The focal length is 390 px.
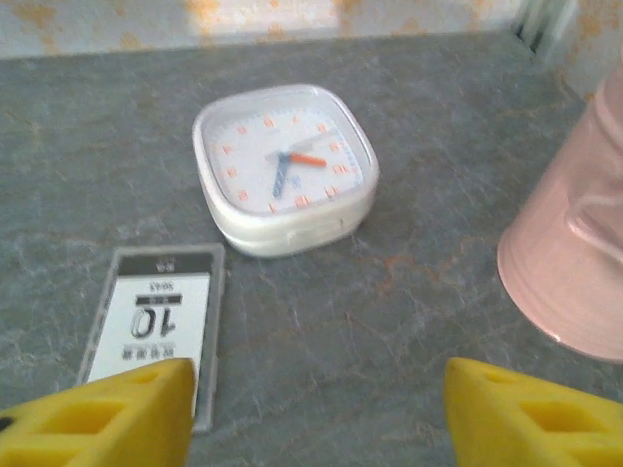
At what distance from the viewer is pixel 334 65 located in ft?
1.13

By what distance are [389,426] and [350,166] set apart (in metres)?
0.13

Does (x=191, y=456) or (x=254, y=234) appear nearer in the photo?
(x=191, y=456)

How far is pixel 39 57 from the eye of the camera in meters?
0.34

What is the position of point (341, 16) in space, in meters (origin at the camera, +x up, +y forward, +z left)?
(0.220, 0.392, -0.030)

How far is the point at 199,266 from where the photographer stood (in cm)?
19.7

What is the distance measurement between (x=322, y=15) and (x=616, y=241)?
1.148ft

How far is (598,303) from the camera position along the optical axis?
159mm

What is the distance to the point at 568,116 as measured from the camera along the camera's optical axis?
30.4cm

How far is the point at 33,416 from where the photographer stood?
0.218 ft

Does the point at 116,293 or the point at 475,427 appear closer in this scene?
the point at 475,427

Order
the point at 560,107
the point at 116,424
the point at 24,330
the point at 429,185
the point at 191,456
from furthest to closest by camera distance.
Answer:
the point at 560,107 > the point at 429,185 > the point at 24,330 > the point at 191,456 > the point at 116,424

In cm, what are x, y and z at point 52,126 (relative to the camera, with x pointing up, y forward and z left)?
(7.7, 28.3, 18.7)

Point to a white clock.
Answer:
(286, 164)

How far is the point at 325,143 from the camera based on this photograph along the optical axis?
21.7 centimetres

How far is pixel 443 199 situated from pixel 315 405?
0.481ft

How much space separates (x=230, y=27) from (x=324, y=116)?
22.5 centimetres

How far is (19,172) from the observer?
25.2cm
